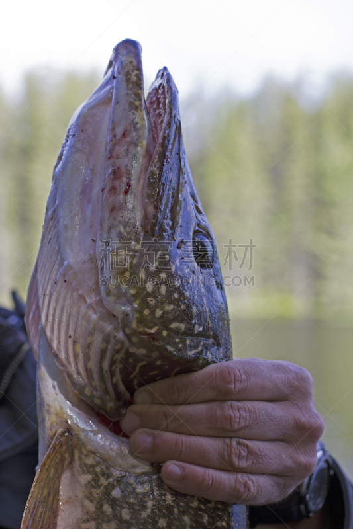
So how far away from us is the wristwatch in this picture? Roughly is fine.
296 mm.
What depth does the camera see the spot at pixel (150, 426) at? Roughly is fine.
241 mm.
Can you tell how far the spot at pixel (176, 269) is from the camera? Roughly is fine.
228 mm.
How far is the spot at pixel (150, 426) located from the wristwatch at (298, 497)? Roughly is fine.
109 mm.
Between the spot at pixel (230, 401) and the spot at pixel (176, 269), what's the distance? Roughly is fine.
64 mm.
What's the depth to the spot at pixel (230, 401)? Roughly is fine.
240 mm.
